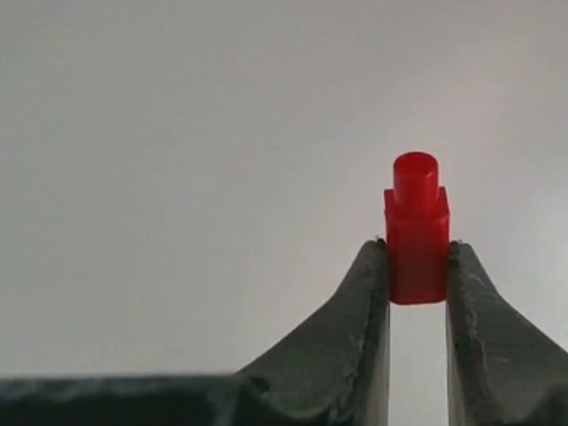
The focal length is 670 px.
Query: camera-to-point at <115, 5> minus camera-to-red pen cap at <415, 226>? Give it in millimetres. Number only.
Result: 128
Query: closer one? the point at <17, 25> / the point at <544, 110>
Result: point at <17, 25>
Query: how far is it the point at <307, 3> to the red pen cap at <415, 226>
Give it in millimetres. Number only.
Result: 172
